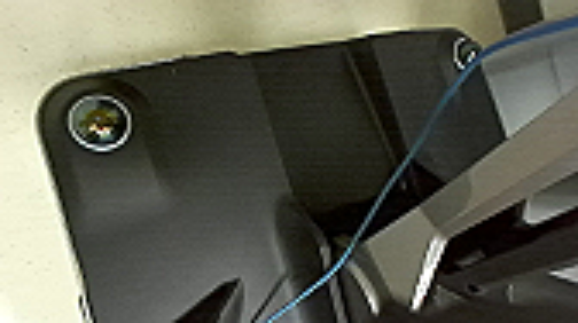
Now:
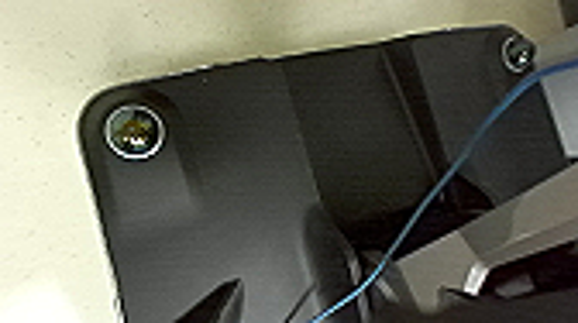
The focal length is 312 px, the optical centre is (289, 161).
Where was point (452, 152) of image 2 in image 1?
[411, 141]
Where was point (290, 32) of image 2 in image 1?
[257, 31]
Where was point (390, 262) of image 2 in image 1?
[359, 244]
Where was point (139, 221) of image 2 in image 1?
[106, 215]
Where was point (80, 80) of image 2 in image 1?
[35, 75]
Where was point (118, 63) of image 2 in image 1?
[77, 58]
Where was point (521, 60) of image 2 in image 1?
[469, 59]
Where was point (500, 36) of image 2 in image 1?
[452, 36]
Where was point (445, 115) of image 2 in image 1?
[405, 108]
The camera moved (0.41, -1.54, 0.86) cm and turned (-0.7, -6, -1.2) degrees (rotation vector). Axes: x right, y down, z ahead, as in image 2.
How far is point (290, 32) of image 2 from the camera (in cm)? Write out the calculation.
Match in image 1: (257, 31)
Lens distortion: small
Without the rotation = (257, 31) rotated by (0.7, 6, 1.2) degrees = (292, 27)
Shift in y = 27 - 32 = -5 px, too small to triangulate
Estimated depth: about 67.1 cm
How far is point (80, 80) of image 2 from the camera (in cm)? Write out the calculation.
Match in image 1: (35, 75)
Lens distortion: small
Without the rotation = (35, 75) rotated by (0.7, 6, 1.2) degrees = (86, 73)
Shift in y = 73 - 80 = -7 px, too small to triangulate
Estimated depth: about 55.1 cm
